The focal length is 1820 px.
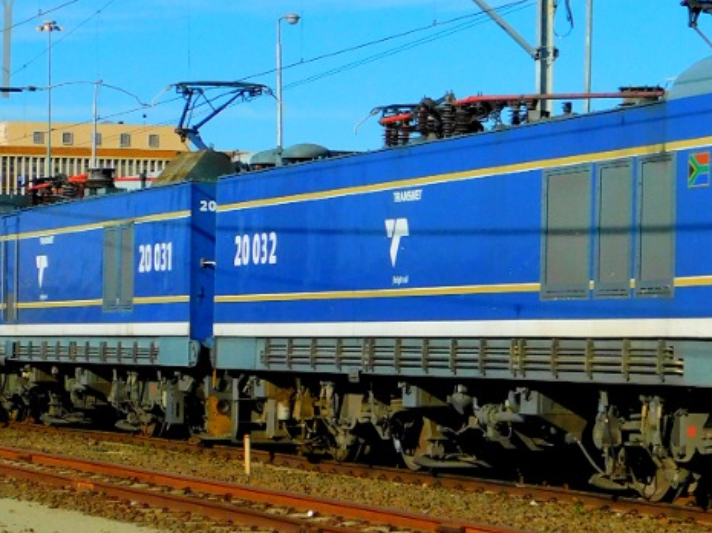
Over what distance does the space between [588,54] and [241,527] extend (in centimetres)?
2376

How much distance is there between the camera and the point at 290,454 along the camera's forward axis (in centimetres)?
2408

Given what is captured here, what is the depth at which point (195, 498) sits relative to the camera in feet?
58.3

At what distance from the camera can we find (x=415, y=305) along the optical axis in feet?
62.7

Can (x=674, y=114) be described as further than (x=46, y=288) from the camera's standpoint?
No

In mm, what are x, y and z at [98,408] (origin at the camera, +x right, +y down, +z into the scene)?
(-4077, 2246, 28827)

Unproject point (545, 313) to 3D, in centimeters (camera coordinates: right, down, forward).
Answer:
(176, 43, 1682)

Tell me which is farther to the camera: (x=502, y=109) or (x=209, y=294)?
(x=209, y=294)

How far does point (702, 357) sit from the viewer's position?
14.4 metres

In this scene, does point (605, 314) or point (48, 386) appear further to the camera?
point (48, 386)

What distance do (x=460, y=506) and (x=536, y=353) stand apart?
1626mm

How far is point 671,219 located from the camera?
1491 cm

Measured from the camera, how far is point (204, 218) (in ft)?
80.0

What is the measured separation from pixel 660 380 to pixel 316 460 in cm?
828

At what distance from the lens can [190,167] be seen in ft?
84.0

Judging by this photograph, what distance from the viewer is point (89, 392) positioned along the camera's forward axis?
91.4 feet

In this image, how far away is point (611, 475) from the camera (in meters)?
16.7

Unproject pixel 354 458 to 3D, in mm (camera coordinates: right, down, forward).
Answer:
(-18, 2330, 21994)

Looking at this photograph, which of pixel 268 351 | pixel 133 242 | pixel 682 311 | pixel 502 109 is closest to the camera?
pixel 682 311

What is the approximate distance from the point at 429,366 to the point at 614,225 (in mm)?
3451

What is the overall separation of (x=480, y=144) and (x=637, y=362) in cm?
361

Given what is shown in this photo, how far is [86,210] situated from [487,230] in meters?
11.5

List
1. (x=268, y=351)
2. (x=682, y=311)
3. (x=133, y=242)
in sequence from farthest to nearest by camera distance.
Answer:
(x=133, y=242)
(x=268, y=351)
(x=682, y=311)
